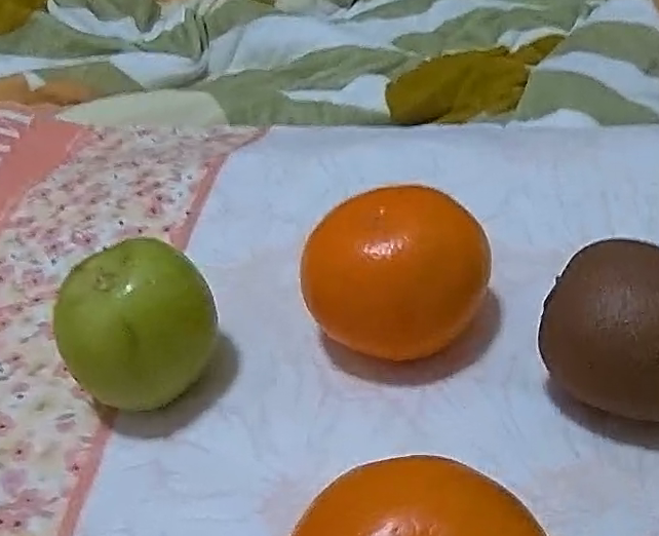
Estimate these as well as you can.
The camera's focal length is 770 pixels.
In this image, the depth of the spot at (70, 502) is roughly 0.219 meters.
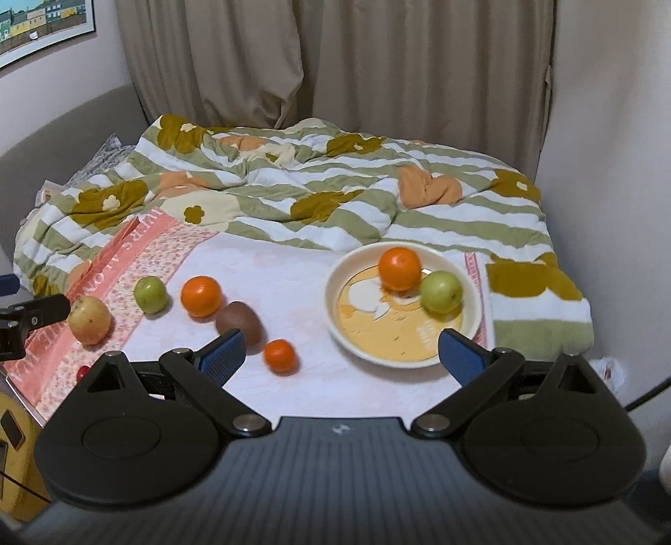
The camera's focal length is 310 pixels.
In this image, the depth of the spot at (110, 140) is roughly 1.216 meters.
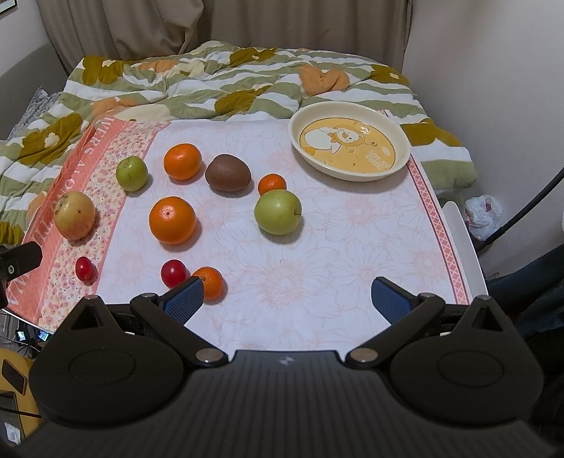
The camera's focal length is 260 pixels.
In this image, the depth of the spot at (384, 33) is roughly 1.164 meters.
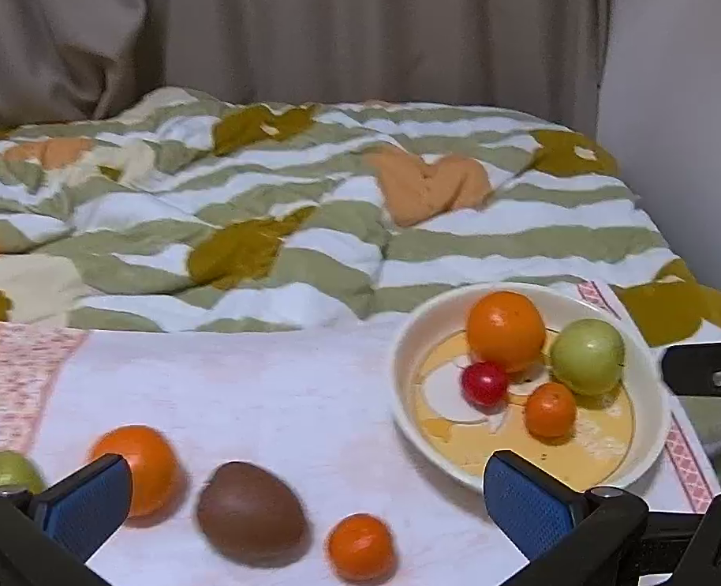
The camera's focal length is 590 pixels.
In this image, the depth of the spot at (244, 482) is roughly 0.306 meters.
